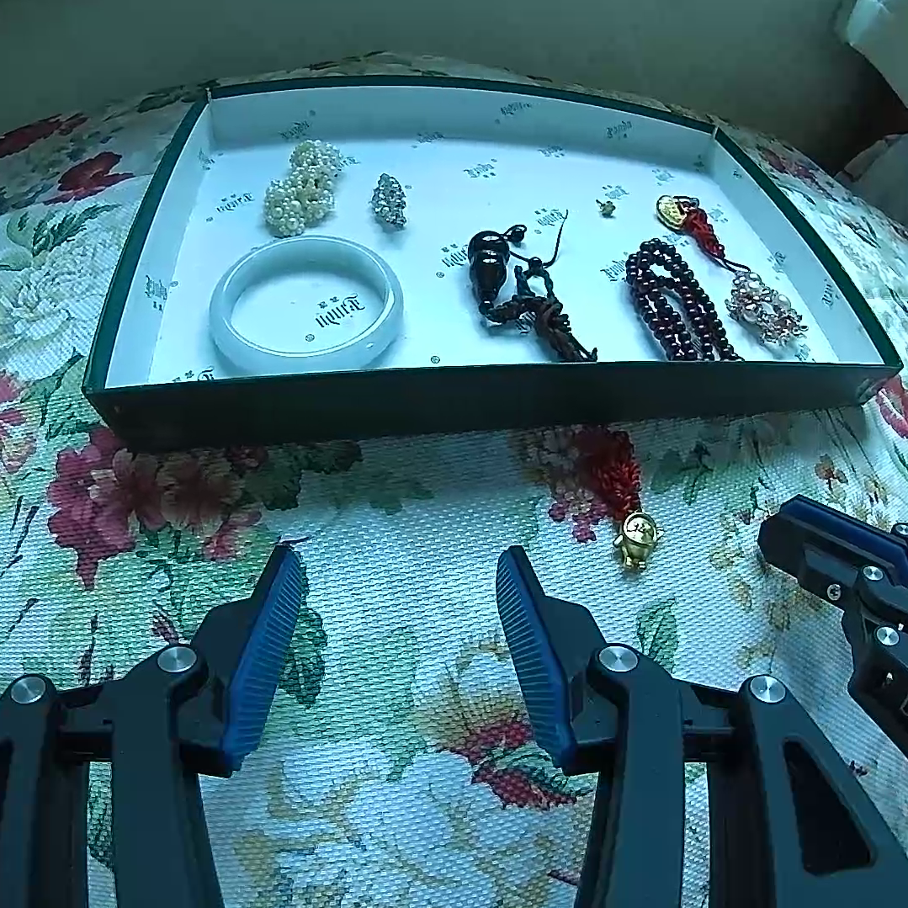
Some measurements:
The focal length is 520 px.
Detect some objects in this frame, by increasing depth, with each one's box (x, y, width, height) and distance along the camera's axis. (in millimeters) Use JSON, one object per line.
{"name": "red tassel gold charm", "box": [582, 429, 81, 143], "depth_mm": 153}
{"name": "black pendant necklace", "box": [467, 216, 130, 146], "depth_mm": 179}
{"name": "pale jade bangle", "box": [209, 235, 194, 140], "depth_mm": 190}
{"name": "dark bead bracelet", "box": [625, 239, 116, 122], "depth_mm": 205}
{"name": "pearl bracelet", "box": [264, 141, 80, 96], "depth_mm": 206}
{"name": "silver beaded ring", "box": [371, 173, 35, 56], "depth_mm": 210}
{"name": "green shallow box", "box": [84, 77, 816, 373], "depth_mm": 243}

